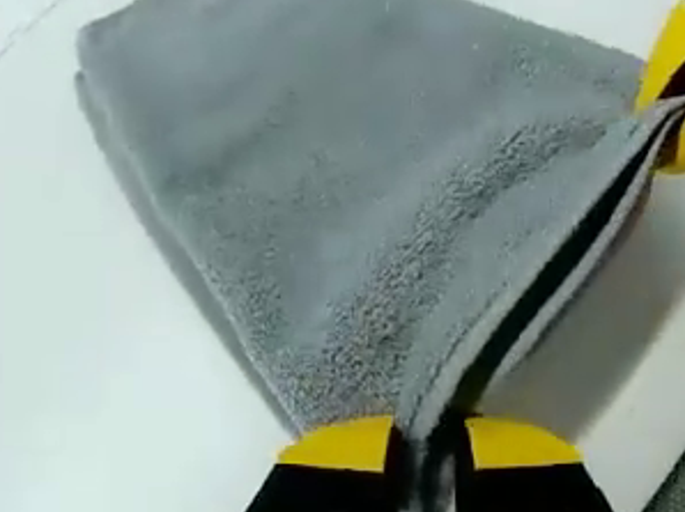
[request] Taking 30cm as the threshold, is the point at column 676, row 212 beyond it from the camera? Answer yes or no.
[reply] no
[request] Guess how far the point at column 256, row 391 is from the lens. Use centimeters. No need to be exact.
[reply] 18
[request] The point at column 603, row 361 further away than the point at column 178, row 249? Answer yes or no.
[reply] no
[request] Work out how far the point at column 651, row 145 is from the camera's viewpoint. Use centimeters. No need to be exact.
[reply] 12
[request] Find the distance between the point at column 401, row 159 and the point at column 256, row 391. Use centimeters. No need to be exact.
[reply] 10
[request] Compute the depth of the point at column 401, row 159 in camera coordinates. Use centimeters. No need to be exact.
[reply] 17
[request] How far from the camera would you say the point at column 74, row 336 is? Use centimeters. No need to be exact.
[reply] 21
